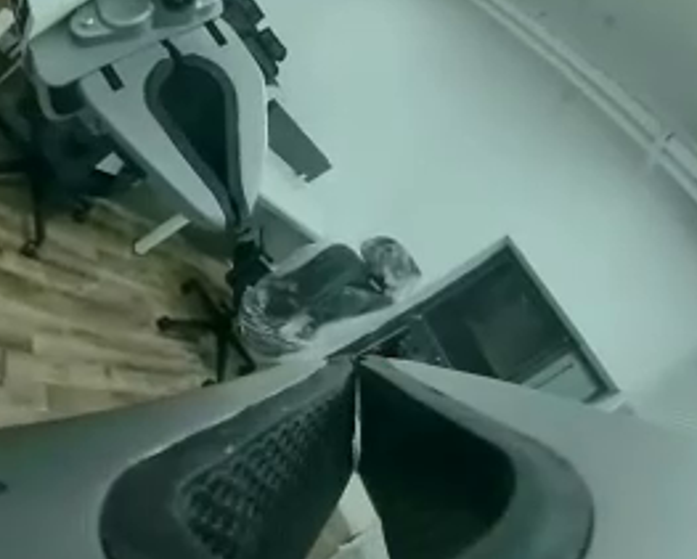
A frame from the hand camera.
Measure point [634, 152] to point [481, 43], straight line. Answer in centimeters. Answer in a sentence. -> The distance of point [634, 152] from point [481, 43] is about 163 centimetres.
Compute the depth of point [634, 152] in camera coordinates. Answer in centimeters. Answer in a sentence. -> Point [634, 152] appears at a camera distance of 234 centimetres.
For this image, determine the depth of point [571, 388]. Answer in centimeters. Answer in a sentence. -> The camera depth at point [571, 388] is 258 centimetres.
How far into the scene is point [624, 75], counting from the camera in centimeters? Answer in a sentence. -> Along the camera's viewing axis, point [624, 75] is 227 centimetres out.
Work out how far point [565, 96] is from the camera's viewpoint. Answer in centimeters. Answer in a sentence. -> Point [565, 96] has a depth from the camera of 262 centimetres.
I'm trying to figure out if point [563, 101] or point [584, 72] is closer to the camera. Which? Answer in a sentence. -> In the comparison between point [563, 101] and point [584, 72], the closer to the camera is point [584, 72].
